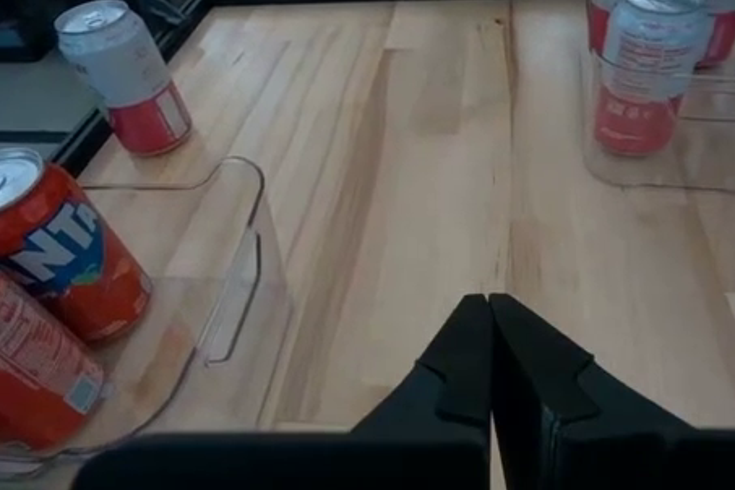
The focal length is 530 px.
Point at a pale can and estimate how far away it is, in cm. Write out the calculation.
Location: (661, 23)
Opposite edges: (604, 50), (688, 80)
Size in pixels = √((688 − 604)² + (80 − 50)²) = 89 px
Physical size ≈ 6.1 cm
Distance from the camera = focal length × physical size / size in pixels = 530 × 6.1 / 89 = 36.3 cm
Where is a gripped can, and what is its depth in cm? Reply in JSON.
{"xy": [4, 372], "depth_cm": 25.5}
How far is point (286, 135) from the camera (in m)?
0.49
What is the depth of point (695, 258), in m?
0.36
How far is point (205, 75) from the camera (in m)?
0.57
